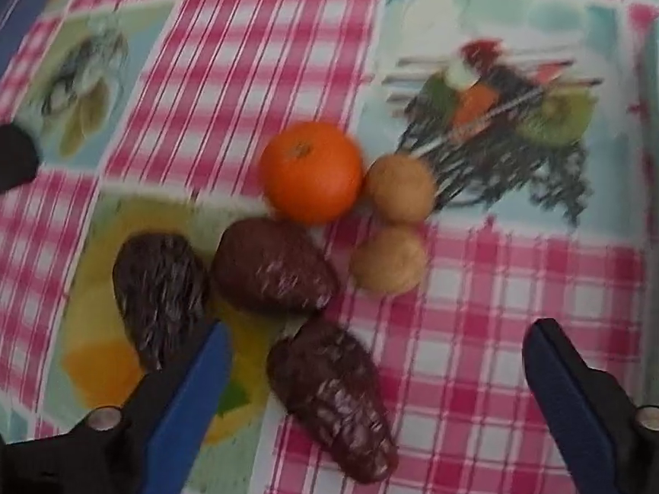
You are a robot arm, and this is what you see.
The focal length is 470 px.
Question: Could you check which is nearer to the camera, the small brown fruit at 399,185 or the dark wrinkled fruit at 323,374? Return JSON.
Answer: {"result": "dark wrinkled fruit"}

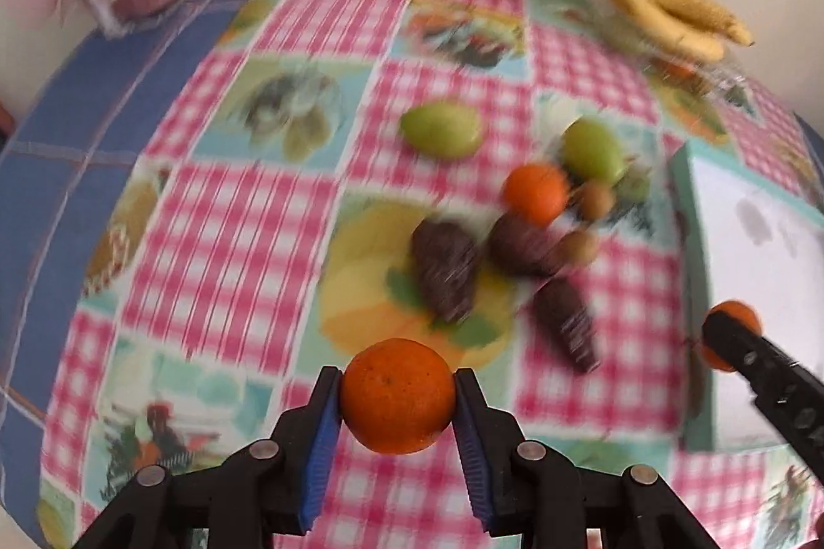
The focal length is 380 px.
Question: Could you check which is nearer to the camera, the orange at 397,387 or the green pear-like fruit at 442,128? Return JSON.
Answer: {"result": "orange"}

